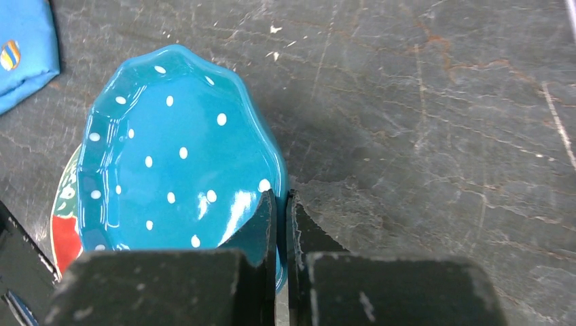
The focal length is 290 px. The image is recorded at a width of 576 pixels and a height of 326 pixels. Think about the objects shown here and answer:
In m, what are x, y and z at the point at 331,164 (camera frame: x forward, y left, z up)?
(0.242, -0.037, -0.001)

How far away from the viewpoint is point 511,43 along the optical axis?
0.680 ft

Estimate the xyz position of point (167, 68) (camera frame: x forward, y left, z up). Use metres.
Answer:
(0.178, 0.072, 0.058)

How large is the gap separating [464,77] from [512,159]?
0.067 metres

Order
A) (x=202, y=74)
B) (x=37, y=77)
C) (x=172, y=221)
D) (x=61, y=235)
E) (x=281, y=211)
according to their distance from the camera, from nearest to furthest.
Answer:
1. (x=281, y=211)
2. (x=202, y=74)
3. (x=172, y=221)
4. (x=61, y=235)
5. (x=37, y=77)

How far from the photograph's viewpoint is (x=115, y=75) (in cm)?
19.1

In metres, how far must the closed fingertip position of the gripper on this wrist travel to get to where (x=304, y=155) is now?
0.104

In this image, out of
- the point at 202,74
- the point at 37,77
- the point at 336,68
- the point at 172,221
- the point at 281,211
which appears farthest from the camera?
the point at 37,77

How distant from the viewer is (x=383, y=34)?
0.235 metres

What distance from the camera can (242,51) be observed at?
0.900 ft

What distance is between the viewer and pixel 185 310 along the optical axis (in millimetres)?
30

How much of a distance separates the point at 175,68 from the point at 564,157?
0.258 metres

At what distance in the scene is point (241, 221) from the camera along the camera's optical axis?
0.161m

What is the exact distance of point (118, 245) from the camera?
209 millimetres

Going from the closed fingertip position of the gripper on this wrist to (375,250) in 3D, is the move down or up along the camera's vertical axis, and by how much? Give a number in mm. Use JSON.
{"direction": "down", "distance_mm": 50}

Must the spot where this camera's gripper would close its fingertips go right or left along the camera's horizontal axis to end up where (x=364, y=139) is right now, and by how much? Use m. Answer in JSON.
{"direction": "right", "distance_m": 0.064}

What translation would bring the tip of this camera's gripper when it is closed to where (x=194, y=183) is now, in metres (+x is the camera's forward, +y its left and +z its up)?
(0.027, 0.054, 0.005)

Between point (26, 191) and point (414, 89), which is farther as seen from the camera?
point (26, 191)

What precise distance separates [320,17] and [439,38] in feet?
0.317

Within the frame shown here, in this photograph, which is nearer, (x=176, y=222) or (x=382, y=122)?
(x=176, y=222)

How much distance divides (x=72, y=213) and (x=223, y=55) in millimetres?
221

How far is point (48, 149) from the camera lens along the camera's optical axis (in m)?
0.348

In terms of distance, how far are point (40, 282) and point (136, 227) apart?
245 millimetres

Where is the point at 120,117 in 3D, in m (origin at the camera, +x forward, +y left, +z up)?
(0.208, 0.118, 0.033)

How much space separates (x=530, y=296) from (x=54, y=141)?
1.570ft

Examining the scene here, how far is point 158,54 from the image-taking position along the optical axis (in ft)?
0.563
